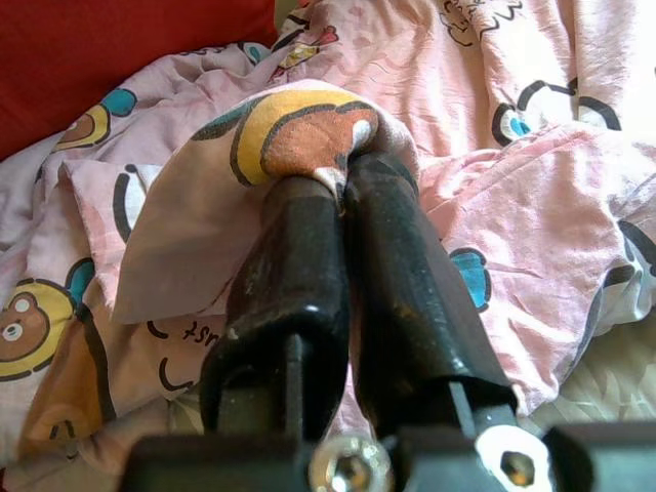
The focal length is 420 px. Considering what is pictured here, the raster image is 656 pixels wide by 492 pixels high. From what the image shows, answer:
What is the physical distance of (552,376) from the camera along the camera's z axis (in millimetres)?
257

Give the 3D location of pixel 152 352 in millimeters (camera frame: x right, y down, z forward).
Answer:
(-127, 83, 304)

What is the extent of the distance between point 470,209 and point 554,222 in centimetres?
5.6

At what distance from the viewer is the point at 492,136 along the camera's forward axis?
39.9cm

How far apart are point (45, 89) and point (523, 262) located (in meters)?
0.453

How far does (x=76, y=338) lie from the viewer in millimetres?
299

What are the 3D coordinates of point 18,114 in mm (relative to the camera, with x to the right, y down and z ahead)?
(-292, -122, 393)

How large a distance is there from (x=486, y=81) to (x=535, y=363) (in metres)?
0.306

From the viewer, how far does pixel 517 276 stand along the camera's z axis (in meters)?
0.279

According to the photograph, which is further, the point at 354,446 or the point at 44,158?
the point at 44,158

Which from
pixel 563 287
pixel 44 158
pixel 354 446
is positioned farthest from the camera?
pixel 44 158

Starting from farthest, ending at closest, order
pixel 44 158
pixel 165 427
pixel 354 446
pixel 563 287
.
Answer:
pixel 44 158
pixel 165 427
pixel 563 287
pixel 354 446

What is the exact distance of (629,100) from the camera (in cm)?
38.2

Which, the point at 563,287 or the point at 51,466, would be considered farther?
the point at 51,466

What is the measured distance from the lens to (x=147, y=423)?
318 mm

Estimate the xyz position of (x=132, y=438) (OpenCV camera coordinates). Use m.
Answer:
(-0.148, 0.153, 0.316)

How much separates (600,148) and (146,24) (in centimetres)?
45.1

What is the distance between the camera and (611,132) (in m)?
0.291

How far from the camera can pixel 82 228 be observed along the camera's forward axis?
327 mm

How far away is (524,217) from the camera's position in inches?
11.31

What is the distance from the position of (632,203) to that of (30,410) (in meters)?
0.434

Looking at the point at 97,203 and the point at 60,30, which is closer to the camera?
the point at 97,203

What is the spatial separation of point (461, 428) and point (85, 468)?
0.372 m
